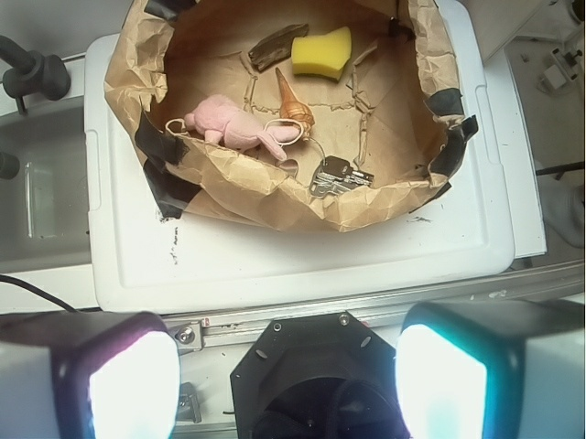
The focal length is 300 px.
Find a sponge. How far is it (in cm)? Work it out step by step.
Location: (322, 55)
Edge pixels: (291, 53), (350, 53)
Apparent span = 350 − 291 = 59 px
True span ≈ 5.6 cm
Depth = focal length × true span ÷ apparent span = 300 × 5.6 ÷ 59 = 28.5 cm
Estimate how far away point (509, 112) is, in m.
0.295
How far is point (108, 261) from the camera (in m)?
0.290
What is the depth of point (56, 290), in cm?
29.3
